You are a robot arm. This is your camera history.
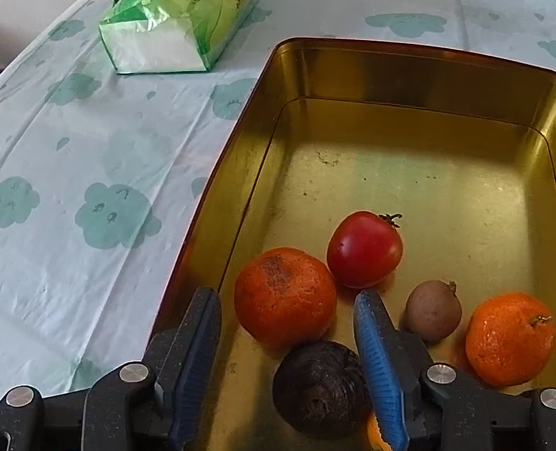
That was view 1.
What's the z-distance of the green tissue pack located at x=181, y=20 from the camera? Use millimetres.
248 mm
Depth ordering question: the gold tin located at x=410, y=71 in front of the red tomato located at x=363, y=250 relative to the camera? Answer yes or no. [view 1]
No
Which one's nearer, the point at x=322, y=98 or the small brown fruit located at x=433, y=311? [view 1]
The small brown fruit located at x=433, y=311
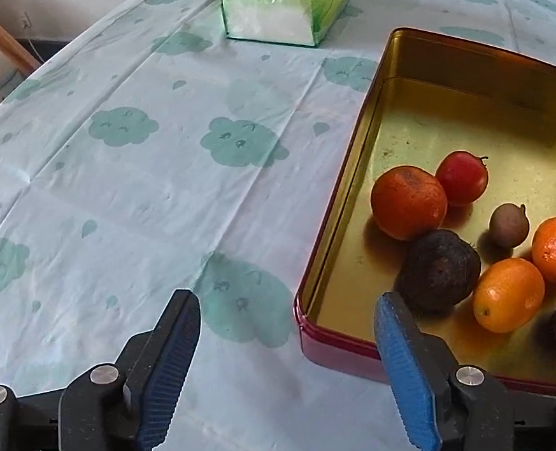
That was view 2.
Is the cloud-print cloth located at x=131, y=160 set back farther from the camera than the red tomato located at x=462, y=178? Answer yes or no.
Yes
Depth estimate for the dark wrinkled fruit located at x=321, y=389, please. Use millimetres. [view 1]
133 mm
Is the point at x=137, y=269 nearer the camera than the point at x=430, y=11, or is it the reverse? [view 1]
The point at x=137, y=269
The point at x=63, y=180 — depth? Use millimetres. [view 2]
265 mm
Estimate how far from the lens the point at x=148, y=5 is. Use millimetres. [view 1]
249 mm
